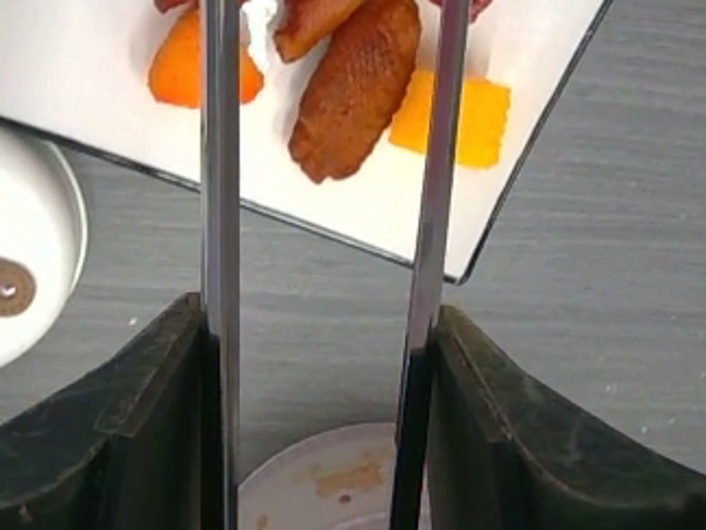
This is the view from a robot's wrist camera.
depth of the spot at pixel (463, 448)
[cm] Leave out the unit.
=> 10.1
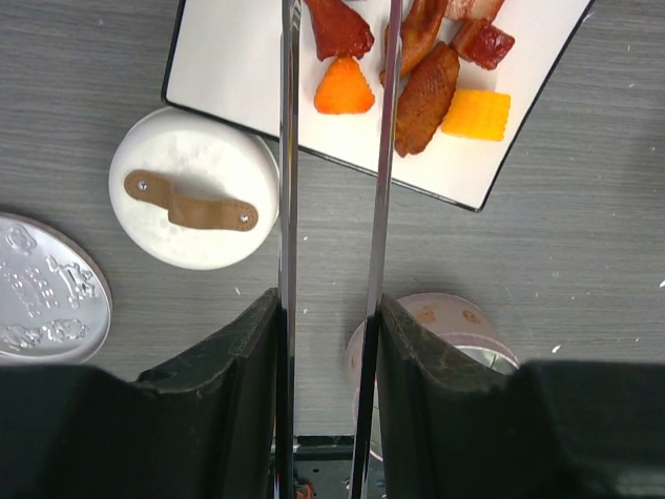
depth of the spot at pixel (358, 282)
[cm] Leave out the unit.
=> 32.7
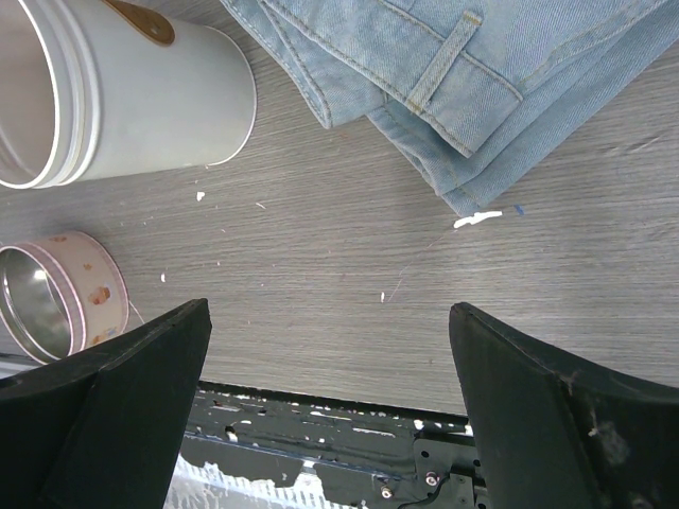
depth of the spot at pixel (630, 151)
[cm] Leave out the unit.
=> 22.4
